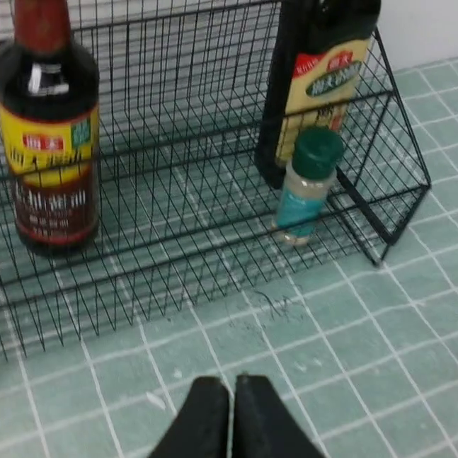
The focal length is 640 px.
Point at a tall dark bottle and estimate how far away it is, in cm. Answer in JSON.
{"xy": [44, 68], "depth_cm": 37.4}
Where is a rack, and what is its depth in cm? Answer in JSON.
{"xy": [185, 248], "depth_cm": 58.1}
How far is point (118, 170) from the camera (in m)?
0.615
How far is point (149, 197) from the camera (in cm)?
61.2
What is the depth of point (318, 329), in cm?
55.4
